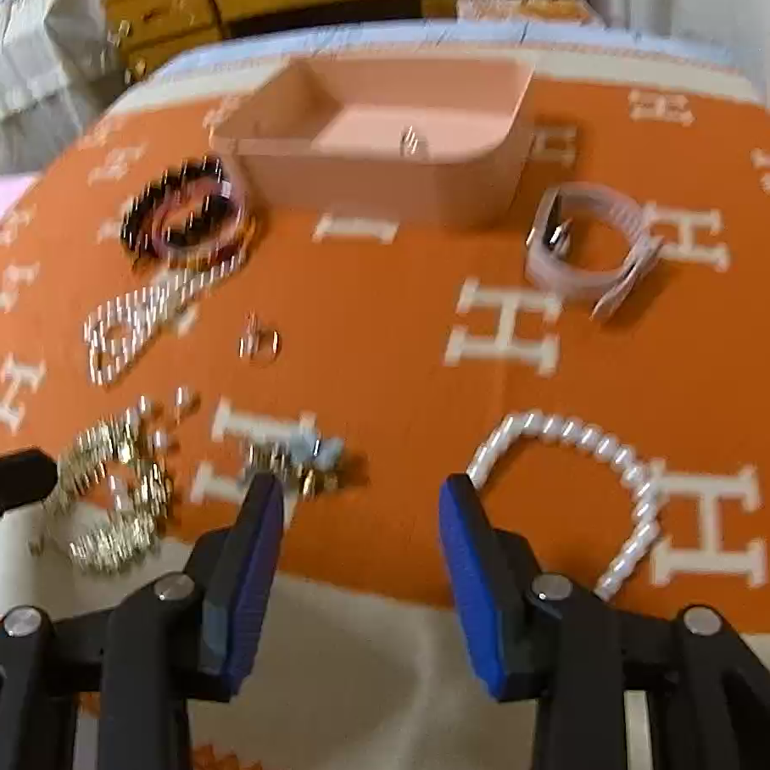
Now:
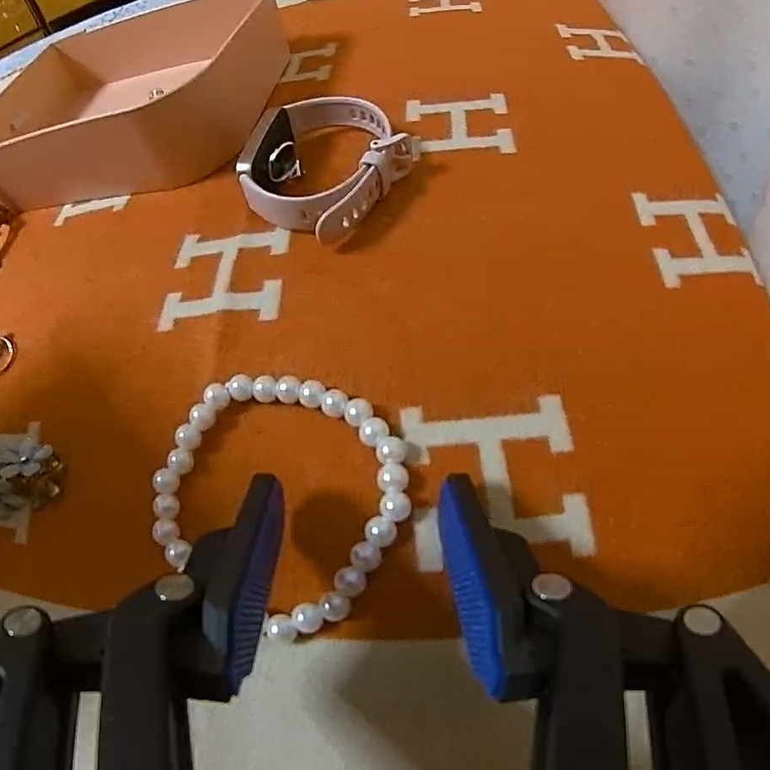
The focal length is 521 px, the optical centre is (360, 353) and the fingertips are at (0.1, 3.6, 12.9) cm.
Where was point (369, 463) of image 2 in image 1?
[626, 500]
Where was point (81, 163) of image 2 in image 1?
[361, 190]
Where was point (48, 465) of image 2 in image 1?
[338, 458]
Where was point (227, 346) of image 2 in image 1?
[514, 387]
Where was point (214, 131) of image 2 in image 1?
[490, 194]
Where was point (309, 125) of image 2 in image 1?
[577, 211]
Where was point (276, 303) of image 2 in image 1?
[554, 359]
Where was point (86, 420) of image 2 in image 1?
[369, 424]
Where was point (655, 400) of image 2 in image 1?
out of view
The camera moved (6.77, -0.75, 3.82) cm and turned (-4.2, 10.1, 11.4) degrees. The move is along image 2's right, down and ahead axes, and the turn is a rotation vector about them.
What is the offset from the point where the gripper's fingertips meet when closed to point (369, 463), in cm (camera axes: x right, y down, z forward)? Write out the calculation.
In image 1: (626, 500)
Lens distortion: too large to triangulate
Depth by eye ≈ 13.9 cm
Right of the camera = (x − centre x) × depth / focal length = (369 − 360) × 13.9 / 521 = 0.2 cm
Down from the camera = (y − centre y) × depth / focal length = (463 − 353) × 13.9 / 521 = 2.9 cm
Offset = (right, down, depth) − fingertips = (0.2, 2.9, 13.9) − (0.1, 3.6, 12.9) = (0.1, -0.7, 1.0) cm
Would the fingertips close on that exact spot? maybe
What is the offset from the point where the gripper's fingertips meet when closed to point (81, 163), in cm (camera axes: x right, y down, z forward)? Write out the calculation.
In image 1: (361, 190)
Lens distortion: too large to triangulate
Depth by eye ≈ 20.6 cm
Right of the camera ≈ -13.0 cm
Down from the camera ≈ -8.9 cm
Offset = (right, down, depth) − fingertips = (-13.0, -8.9, 20.6) − (0.1, 3.6, 12.9) = (-13.1, -12.5, 7.7) cm
Would the fingertips close on that exact spot? no
